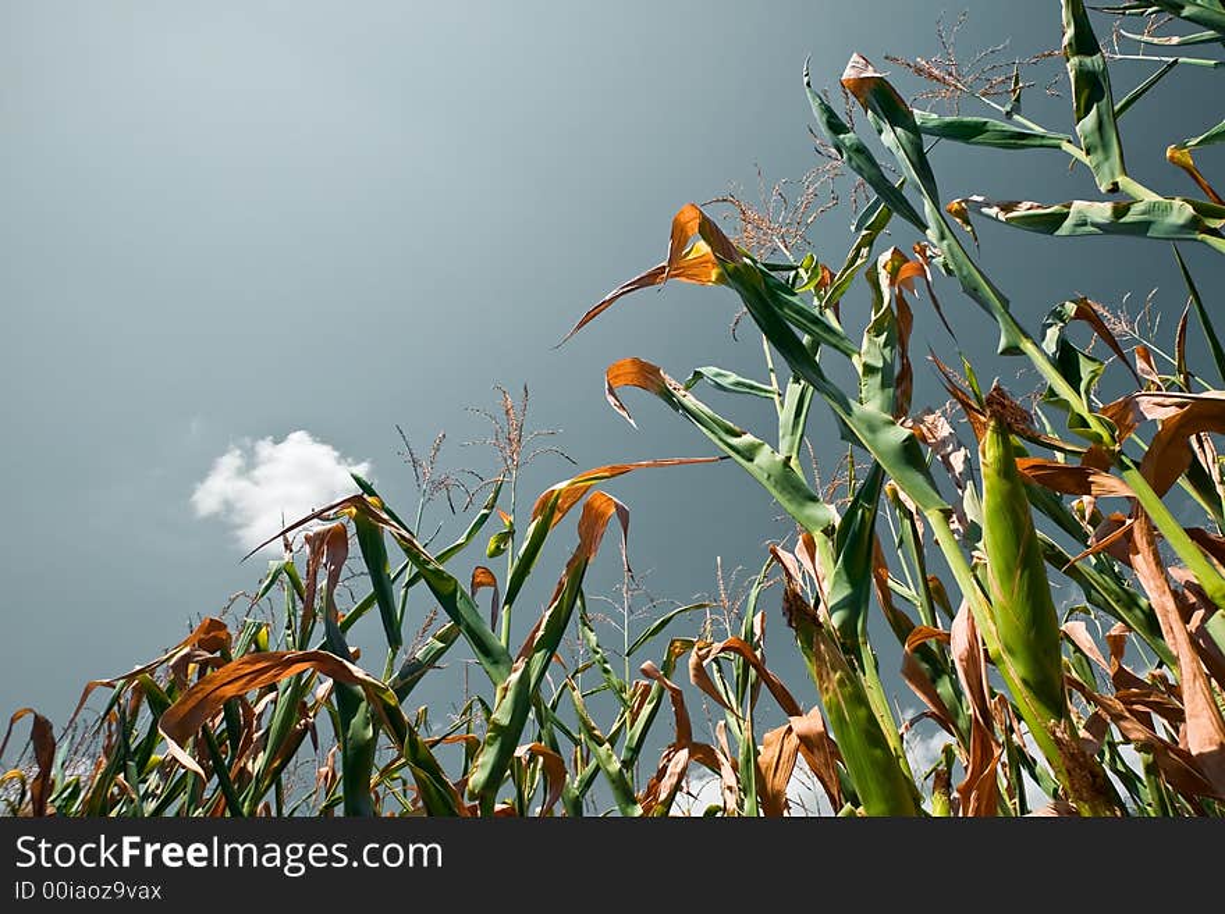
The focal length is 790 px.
The green corn husk near [1018, 578] lies at a distance from the green corn leaf near [922, 175] of about 453 mm.
At full length, the green corn husk near [1018, 578] measures close to 229 mm.
The nearer to the camera, of the green corn leaf near [922, 175] and the green corn husk near [1018, 578], is the green corn husk.
